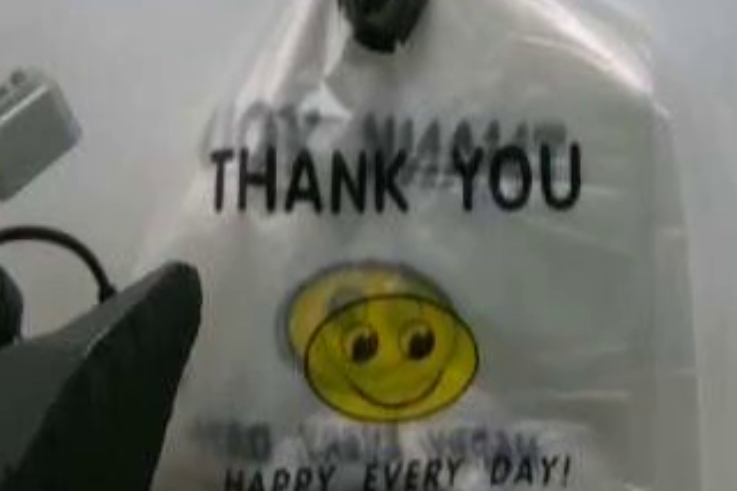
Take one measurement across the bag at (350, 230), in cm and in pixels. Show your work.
Real size ≈ 31.9 cm
Opposite edges: (155, 232), (680, 227)
Size in pixels = sqrt((680 - 155)^2 + (232 - 227)^2) = 525 px
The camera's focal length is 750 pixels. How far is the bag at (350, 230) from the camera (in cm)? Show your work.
Distance from the camera = focal length * real size / size in pixels = 750 * 31.9 / 525 = 45.6 cm
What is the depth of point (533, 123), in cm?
43.6
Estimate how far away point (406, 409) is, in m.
0.466
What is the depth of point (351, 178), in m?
0.459
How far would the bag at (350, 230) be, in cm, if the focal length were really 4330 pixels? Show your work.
Distance from the camera = focal length * real size / size in pixels = 4330 * 31.9 / 525 = 263.1 cm
